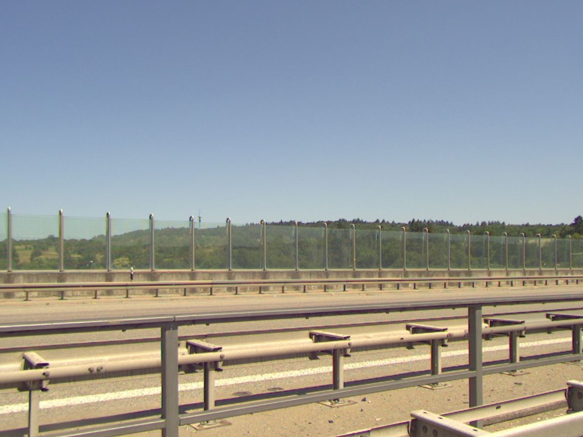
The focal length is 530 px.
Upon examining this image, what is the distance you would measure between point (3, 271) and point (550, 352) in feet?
64.0

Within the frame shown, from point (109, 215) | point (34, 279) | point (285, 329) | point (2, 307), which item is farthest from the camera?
point (109, 215)

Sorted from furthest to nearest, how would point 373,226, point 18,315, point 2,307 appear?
point 373,226 → point 2,307 → point 18,315

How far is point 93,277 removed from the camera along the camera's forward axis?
72.5 ft

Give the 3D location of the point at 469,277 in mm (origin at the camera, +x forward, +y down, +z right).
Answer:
(34860, 3706, 11301)

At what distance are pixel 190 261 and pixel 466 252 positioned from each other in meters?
19.9

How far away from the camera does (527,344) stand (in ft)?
29.3

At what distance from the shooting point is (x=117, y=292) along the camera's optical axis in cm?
2243

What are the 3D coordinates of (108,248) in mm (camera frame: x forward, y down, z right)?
(22734, 1262, -8078)

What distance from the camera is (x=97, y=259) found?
22.6m

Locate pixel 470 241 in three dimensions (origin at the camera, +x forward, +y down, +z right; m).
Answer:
(36.67, 1.55, 11.90)

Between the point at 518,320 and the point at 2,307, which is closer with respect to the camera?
the point at 518,320

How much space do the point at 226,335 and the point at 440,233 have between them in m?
27.5

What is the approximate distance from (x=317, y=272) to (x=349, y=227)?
334 centimetres

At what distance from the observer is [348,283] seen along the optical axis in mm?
30207

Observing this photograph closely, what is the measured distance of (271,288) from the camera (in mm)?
26425

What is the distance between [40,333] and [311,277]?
59.6 ft

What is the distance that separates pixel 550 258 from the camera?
138 feet

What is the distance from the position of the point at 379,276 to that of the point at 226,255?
918cm

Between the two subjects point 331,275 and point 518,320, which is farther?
point 331,275

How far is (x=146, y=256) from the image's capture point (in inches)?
941

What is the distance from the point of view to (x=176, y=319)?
12736 millimetres
